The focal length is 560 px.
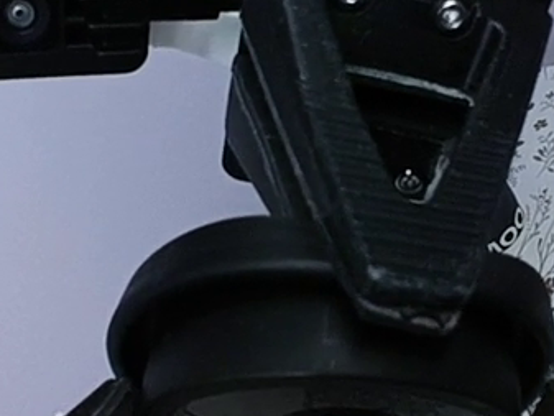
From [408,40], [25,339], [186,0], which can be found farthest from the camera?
[25,339]

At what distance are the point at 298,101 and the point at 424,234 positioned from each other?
0.099ft

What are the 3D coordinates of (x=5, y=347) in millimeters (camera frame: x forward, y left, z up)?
(573, 305, -163)

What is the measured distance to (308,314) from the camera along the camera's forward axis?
0.244 ft

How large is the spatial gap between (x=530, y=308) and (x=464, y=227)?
0.059 feet

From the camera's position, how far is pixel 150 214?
67.8 centimetres

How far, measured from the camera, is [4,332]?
1.880 ft

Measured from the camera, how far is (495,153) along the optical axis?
0.085 m

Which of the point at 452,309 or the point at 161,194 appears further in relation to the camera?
the point at 161,194

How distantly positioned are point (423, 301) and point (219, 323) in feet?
0.094

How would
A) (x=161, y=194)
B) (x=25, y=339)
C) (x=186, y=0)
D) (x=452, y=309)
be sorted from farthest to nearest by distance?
(x=161, y=194), (x=25, y=339), (x=186, y=0), (x=452, y=309)

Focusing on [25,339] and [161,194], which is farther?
[161,194]

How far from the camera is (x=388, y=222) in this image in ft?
0.242

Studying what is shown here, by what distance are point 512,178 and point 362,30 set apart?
0.490 m

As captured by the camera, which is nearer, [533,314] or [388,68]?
[533,314]

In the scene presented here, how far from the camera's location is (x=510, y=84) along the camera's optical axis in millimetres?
95

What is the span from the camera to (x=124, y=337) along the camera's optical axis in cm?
9.1

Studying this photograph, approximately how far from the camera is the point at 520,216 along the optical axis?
1.652 feet

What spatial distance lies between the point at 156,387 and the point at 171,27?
9.2 cm

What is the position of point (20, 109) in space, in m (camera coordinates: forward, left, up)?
(0.592, 0.296, 0.104)

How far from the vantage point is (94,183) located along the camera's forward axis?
2.100 ft

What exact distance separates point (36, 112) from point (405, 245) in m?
0.616

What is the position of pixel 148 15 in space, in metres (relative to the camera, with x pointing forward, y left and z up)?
(0.126, 0.031, 0.045)
